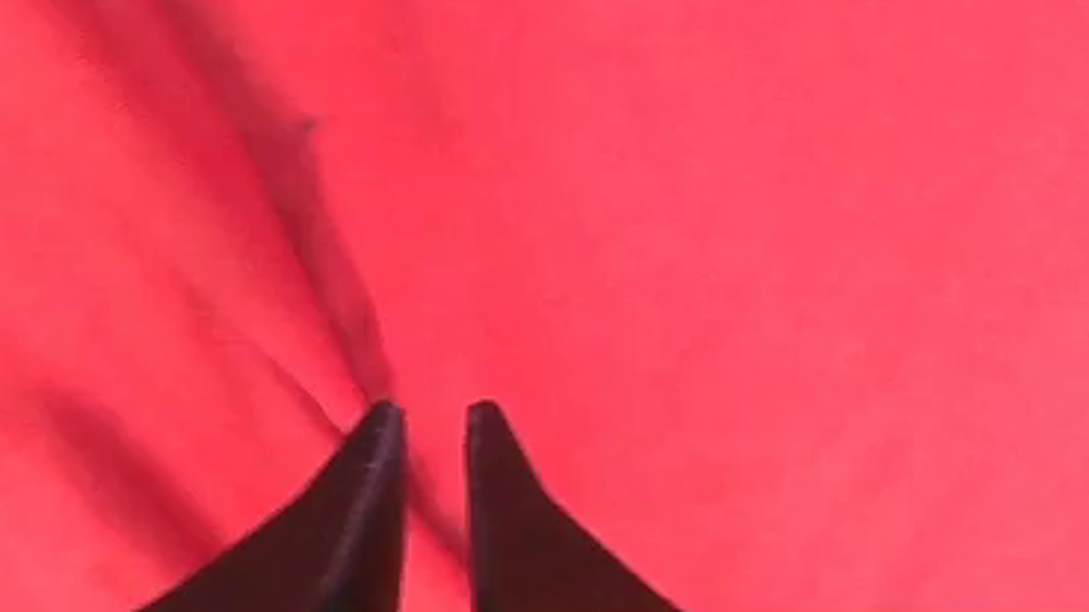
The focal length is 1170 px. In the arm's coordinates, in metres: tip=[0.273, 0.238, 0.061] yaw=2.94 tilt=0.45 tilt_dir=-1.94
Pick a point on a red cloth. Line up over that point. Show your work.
Red cloth: pixel (788, 28)
Going straight down, the gripper lands at: (418, 275)
Gap right in the image ≈ 0.058 m
Gap up in the image ≈ 0.039 m
Image right, in the arm's axes = (cos(yaw), sin(yaw)) = (cos(2.94), sin(2.94)) = (-0.980, 0.200)
Image up, in the arm's axes = (-sin(yaw), cos(yaw)) = (-0.200, -0.980)
Move = gap right × image right + gap up × image up = 0.058 × (-0.980, 0.200) + 0.039 × (-0.200, -0.980) = (-0.065, -0.027) m
Target = tip + move = (0.273, 0.238) + (-0.065, -0.027) = (0.208, 0.211) m
Length of the move = √((-0.065)² + (-0.027)²) = 0.070 m
Already lined up (within 0.02 m)? 0.070 ≥ 0.02, so no
